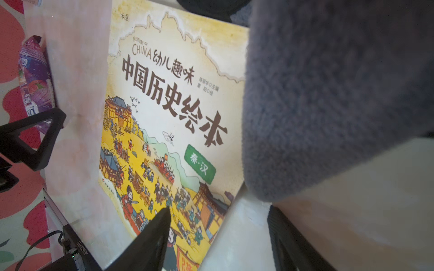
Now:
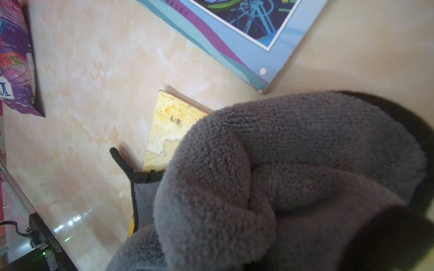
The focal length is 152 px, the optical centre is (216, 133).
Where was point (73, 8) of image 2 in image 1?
[68, 27]
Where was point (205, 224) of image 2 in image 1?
moved
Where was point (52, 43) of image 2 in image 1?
[61, 64]
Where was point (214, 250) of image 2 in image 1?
moved
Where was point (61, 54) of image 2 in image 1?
[66, 67]
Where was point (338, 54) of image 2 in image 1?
out of view
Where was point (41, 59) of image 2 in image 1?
[57, 81]
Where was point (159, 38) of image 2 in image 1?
[116, 7]
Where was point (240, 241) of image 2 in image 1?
moved
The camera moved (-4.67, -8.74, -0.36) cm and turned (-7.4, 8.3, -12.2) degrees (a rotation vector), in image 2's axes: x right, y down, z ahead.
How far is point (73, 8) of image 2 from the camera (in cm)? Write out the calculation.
Match in image 1: (68, 27)
Lens distortion: small, but non-square pixels can throw off triangulation
Depth by eye ~ 17.9 cm
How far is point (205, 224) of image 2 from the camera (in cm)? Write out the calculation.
Match in image 1: it moved, so can't triangulate
Depth by eye ~ 4.9 cm
